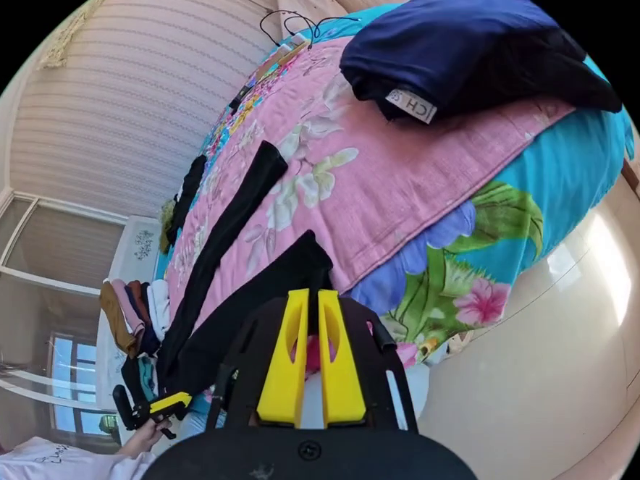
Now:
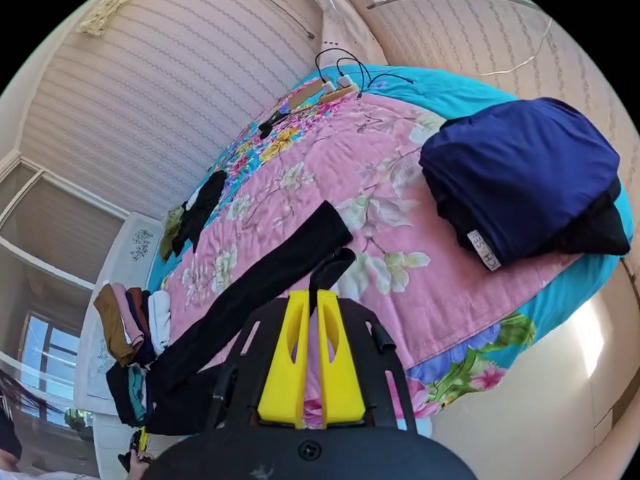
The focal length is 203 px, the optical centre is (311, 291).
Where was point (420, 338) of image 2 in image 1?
[353, 246]
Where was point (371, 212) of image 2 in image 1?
[303, 133]
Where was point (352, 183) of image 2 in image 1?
[293, 119]
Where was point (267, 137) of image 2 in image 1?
[236, 112]
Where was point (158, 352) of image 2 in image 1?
[160, 338]
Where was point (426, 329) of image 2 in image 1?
[359, 232]
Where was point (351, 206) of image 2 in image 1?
[288, 138]
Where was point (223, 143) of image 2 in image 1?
[204, 131]
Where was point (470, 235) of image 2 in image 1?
[389, 97]
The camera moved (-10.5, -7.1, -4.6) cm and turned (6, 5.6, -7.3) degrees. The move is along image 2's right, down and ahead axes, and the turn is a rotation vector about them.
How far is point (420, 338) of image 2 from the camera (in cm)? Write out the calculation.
Match in image 1: (353, 246)
Lens distortion: too large to triangulate
Depth ≈ 21.3 cm
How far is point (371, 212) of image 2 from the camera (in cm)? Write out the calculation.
Match in image 1: (303, 133)
Lens distortion: too large to triangulate
Depth ≈ 30.5 cm
